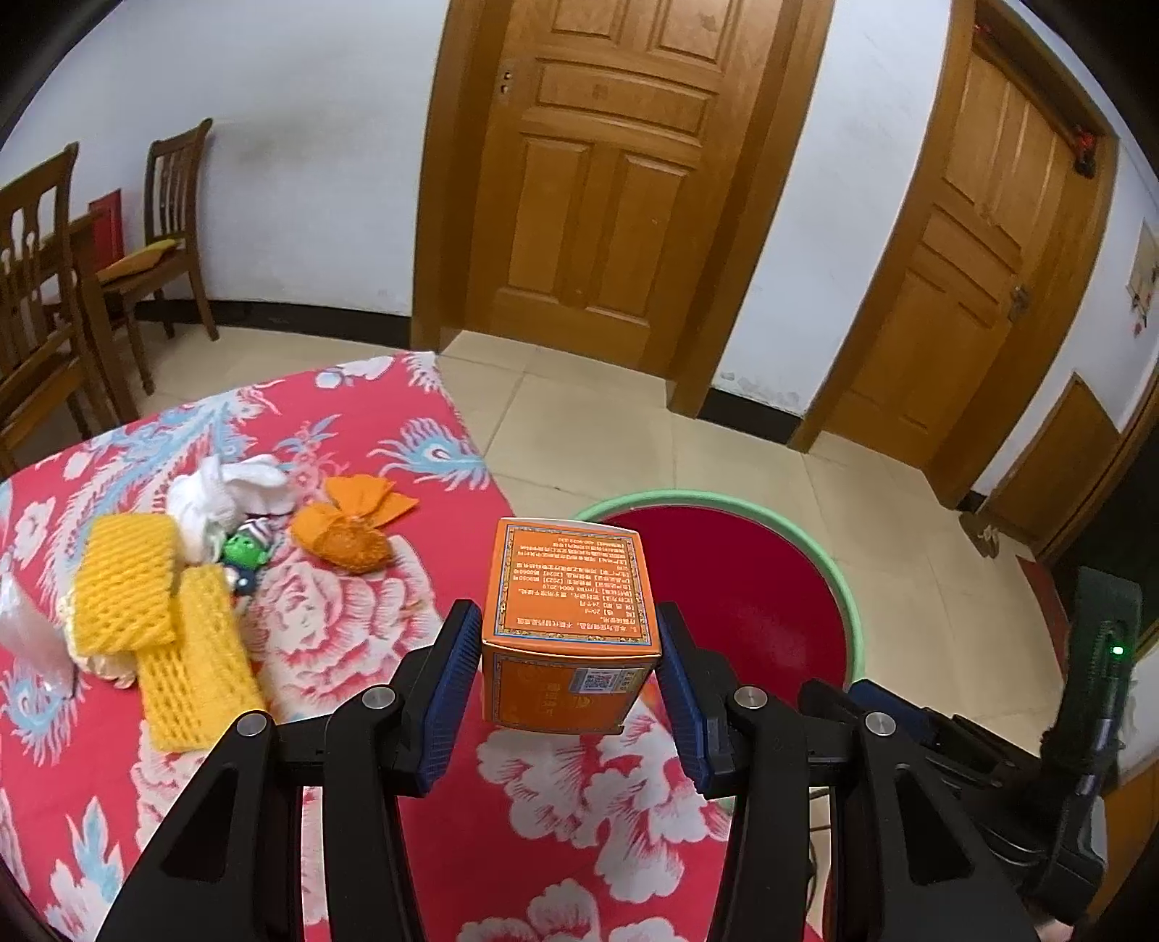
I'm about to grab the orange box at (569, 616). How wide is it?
43 millimeters
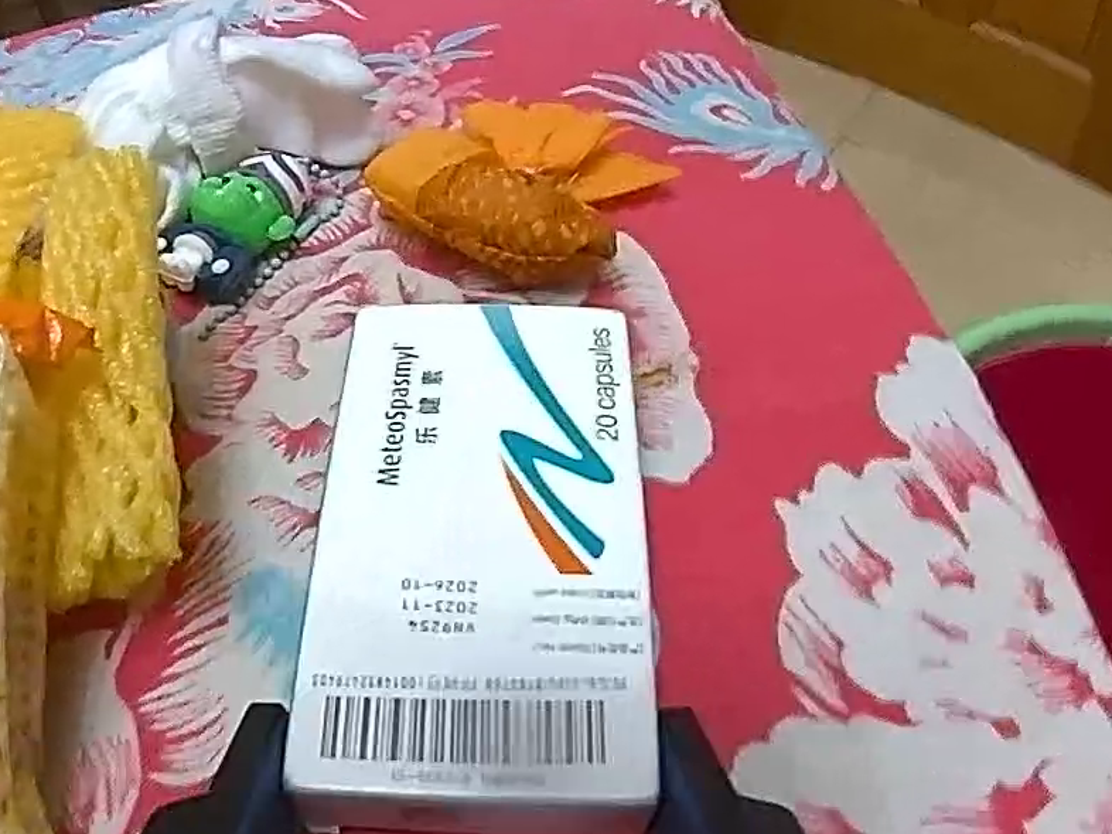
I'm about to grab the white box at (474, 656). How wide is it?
48 millimeters
